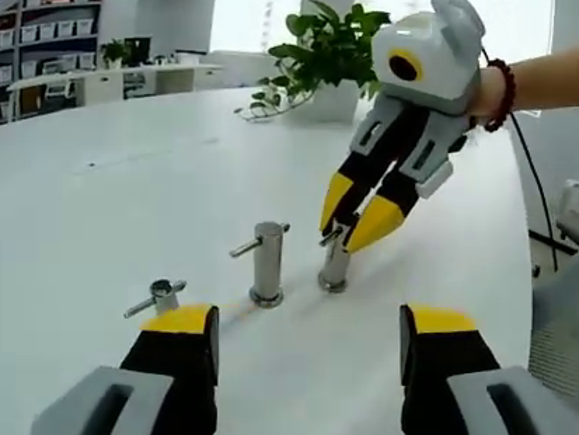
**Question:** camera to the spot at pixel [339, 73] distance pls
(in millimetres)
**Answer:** 721 mm

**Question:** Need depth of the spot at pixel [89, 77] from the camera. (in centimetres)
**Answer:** 206.4 cm

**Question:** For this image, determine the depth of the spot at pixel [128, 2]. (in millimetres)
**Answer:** 3487 mm

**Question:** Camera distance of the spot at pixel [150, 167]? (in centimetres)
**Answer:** 41.3 cm

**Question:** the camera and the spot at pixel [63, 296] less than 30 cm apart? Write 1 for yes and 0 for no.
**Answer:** 1

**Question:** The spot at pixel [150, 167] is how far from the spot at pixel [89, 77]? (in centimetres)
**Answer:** 261.9 cm

